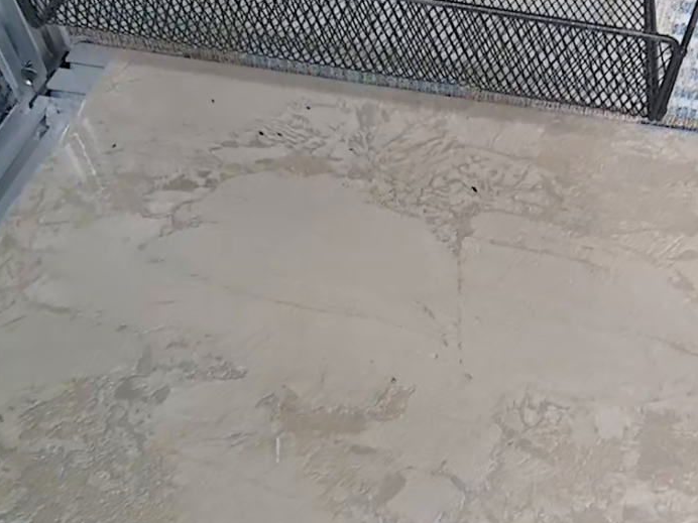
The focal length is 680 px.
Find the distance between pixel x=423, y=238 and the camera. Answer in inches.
15.8 inches, roughly.
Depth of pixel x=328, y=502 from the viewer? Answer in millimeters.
Close to 303 millimeters.
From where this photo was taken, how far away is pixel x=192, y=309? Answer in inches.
I'd estimate 14.9 inches.
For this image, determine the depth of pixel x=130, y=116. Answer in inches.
19.0 inches or so.
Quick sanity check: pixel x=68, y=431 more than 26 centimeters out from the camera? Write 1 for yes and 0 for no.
1
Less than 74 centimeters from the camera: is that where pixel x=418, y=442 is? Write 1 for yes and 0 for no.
1
